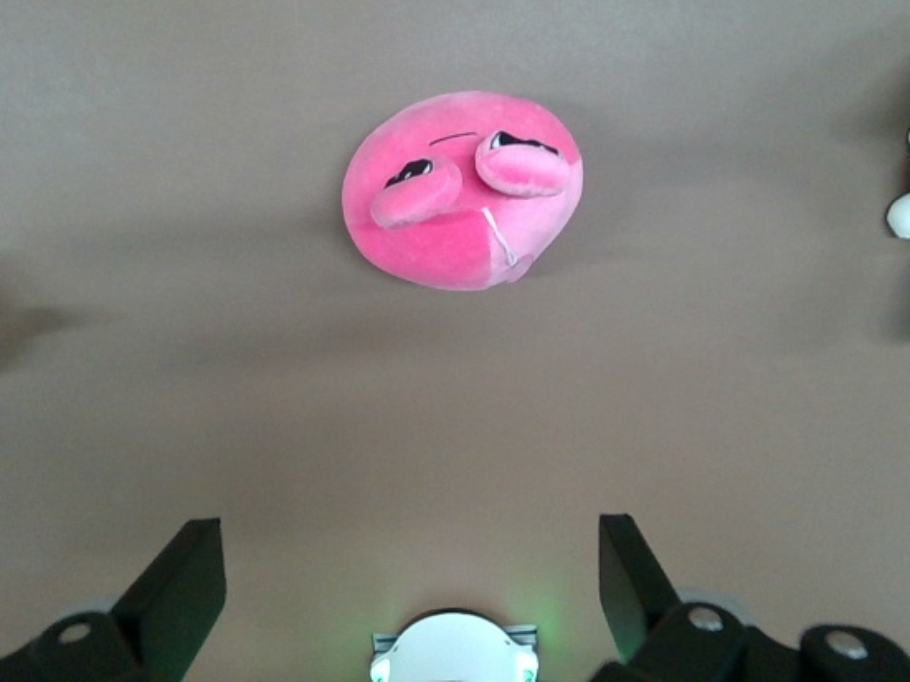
With the ear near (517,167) in the right hand and the pink toy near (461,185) in the left, each pinched across its width, which hand has the smaller gap between its fingers, right arm or left arm? right arm
If the pink toy and the ear were moved into a crowded drawer, which would need the larger clear patch, the ear or the pink toy? the pink toy
